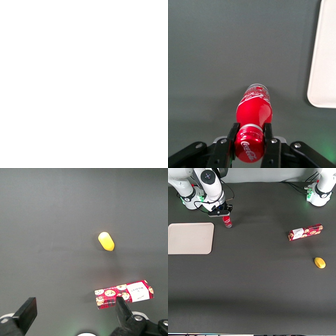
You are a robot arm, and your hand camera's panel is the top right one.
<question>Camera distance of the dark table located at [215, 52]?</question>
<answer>The depth is 11.7 in.</answer>
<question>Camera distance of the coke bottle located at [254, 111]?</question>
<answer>The depth is 6.2 in.</answer>
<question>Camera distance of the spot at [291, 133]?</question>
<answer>The depth is 13.6 in.</answer>
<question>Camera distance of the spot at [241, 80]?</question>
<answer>The depth is 12.3 in.</answer>
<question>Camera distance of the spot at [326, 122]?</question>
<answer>The depth is 13.3 in.</answer>
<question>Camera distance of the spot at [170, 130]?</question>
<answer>The depth is 13.8 in.</answer>
